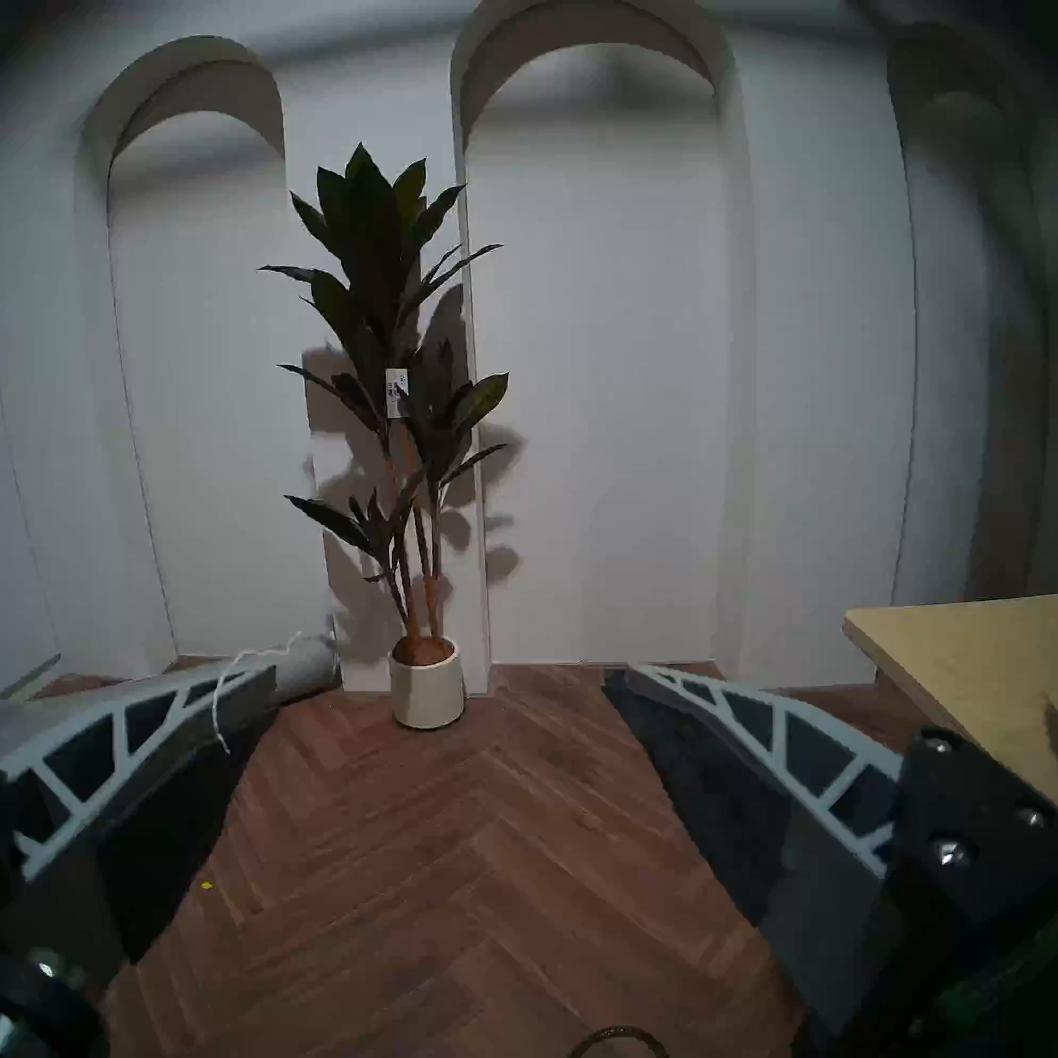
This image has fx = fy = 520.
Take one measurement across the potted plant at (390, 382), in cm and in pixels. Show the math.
Physical size: about 146.1 cm
Edges: (374, 163), (417, 727)
Size in pixels = sqrt((417 - 374)^2 + (727 - 163)^2) = 566 px
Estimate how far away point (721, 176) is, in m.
1.39
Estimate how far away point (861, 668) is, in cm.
151.9
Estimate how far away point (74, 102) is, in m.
1.36
